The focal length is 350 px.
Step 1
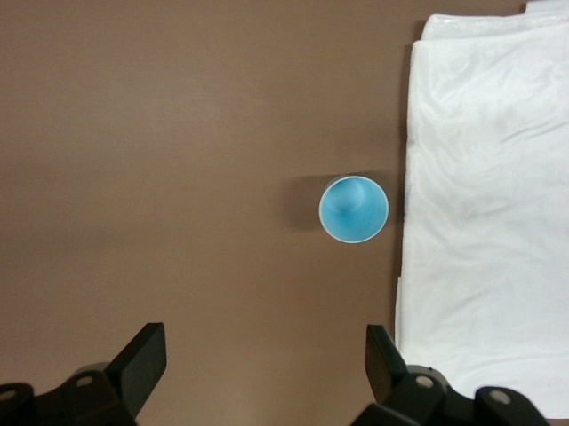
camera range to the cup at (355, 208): 46 cm
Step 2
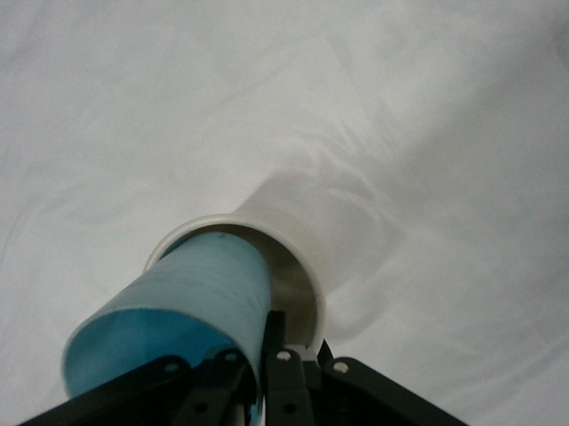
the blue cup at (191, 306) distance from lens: 11 cm
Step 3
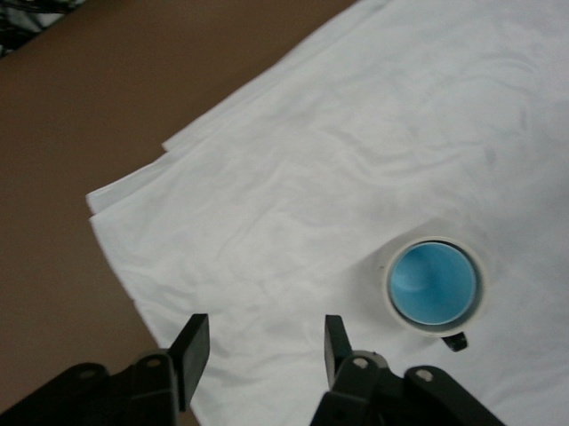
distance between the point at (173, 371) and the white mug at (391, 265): 26 cm
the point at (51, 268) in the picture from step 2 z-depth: 26 cm
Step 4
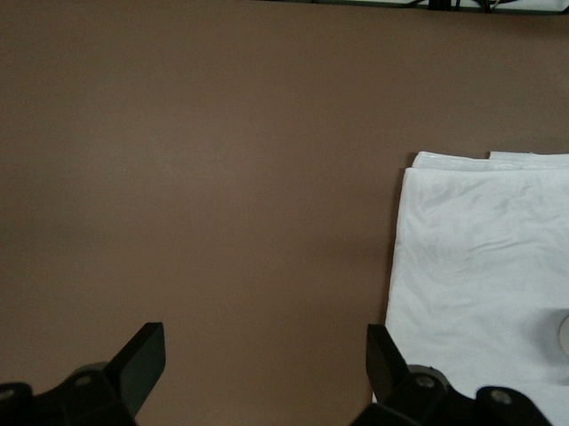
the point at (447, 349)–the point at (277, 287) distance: 29 cm
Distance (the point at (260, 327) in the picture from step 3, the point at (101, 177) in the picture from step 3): 27 cm
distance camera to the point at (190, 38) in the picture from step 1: 42 cm
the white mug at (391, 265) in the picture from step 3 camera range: 32 cm
